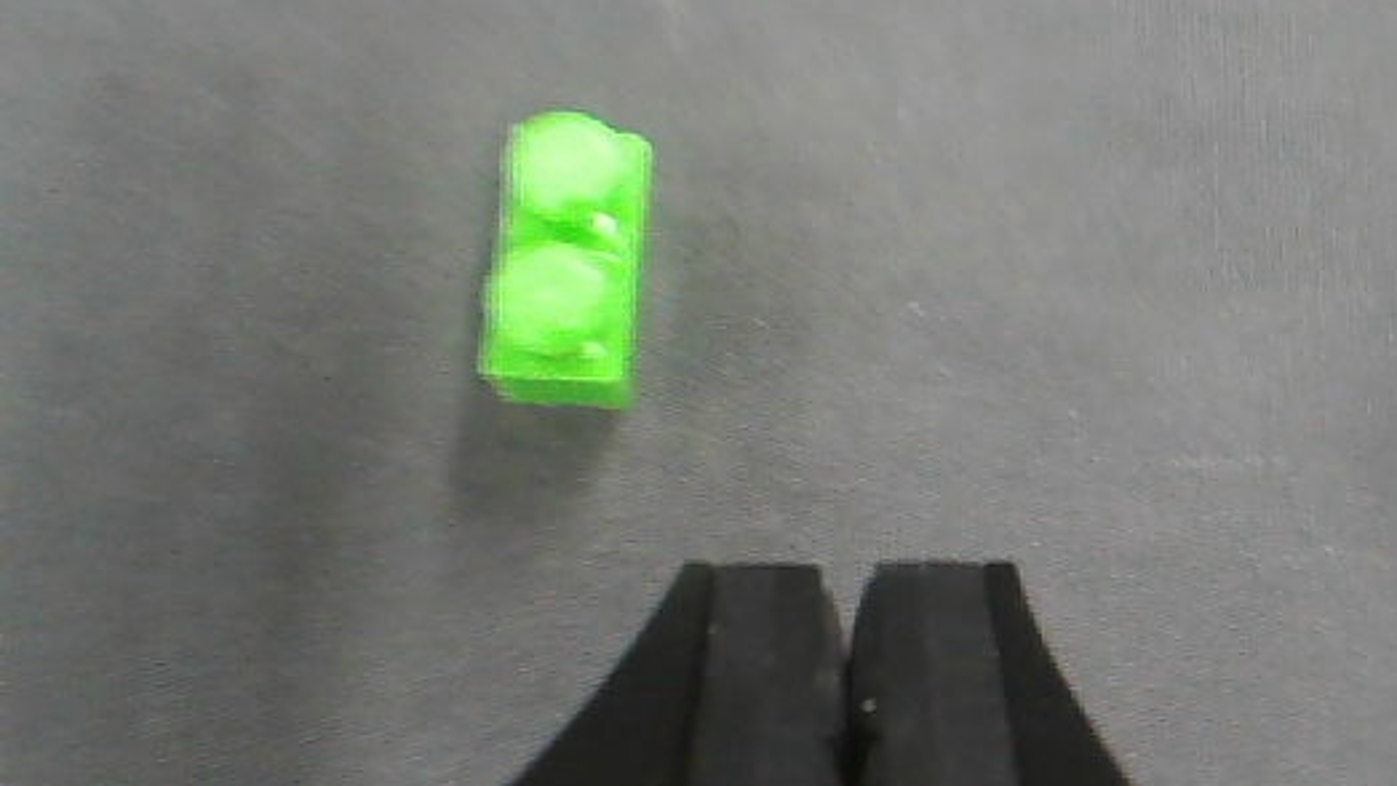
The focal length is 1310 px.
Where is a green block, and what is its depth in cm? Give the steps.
Location: (572, 220)
Endpoints: (554, 402), (578, 114)
Apparent size = √((578 − 554)² + (402 − 114)²) = 289 px
Physical size ≈ 6.7 cm
Distance = focal length × physical size / apparent size = 1310 × 6.7 / 289 = 30.4 cm
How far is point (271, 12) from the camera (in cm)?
35.4
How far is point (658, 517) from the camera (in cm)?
32.6
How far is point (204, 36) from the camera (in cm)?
35.0
